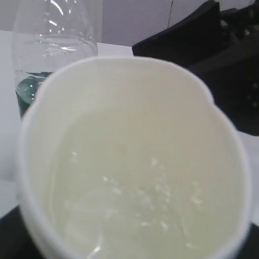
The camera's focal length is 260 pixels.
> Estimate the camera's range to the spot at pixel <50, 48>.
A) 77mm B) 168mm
B
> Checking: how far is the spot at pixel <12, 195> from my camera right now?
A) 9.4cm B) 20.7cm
B
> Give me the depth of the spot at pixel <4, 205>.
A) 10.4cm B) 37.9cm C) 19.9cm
C
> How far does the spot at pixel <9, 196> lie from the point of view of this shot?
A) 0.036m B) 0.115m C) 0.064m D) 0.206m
D
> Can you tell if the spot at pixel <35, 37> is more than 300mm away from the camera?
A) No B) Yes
A
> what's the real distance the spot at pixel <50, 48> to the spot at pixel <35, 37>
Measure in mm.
11mm
